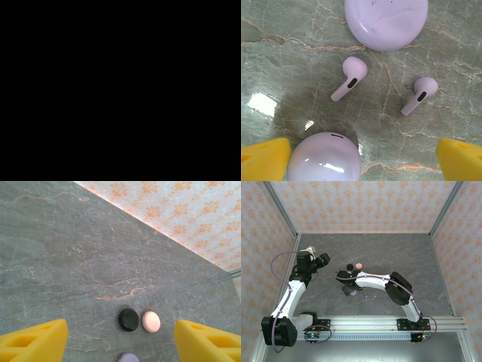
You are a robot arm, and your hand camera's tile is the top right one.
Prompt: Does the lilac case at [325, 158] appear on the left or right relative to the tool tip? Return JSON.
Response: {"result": "left"}

